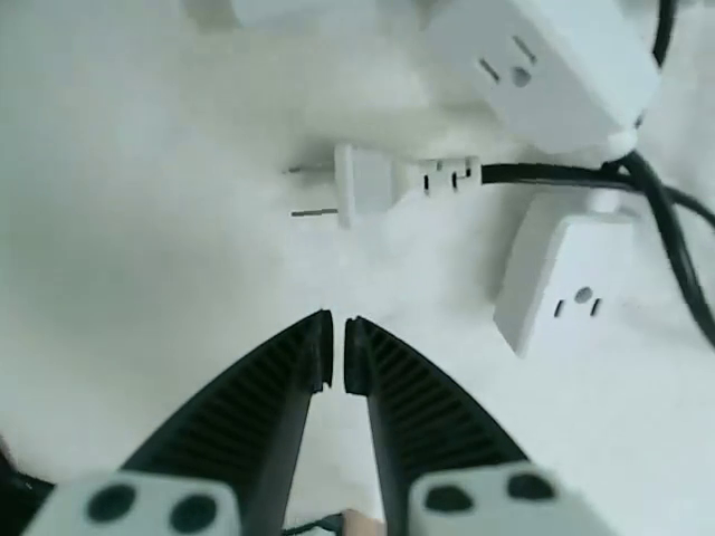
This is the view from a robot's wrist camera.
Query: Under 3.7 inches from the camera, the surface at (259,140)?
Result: No
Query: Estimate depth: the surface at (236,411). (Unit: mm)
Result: 95 millimetres
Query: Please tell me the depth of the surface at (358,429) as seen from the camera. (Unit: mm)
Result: 200 millimetres
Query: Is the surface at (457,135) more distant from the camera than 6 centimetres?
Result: Yes
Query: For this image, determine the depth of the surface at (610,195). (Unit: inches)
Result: 5.5 inches
